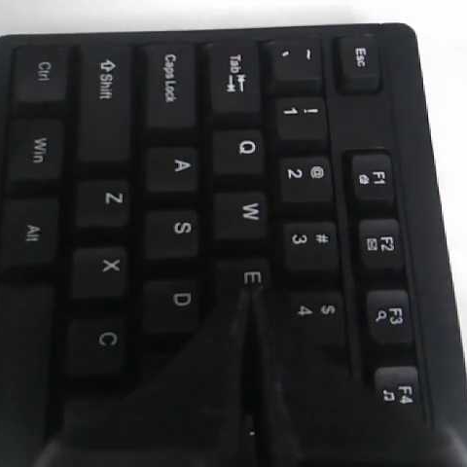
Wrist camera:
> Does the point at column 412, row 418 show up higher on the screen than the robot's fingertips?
no
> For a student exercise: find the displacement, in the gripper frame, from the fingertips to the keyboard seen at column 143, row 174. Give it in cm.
left 3.0 centimetres; up 3.6 centimetres; forward 3.4 centimetres
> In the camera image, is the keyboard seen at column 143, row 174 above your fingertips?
yes
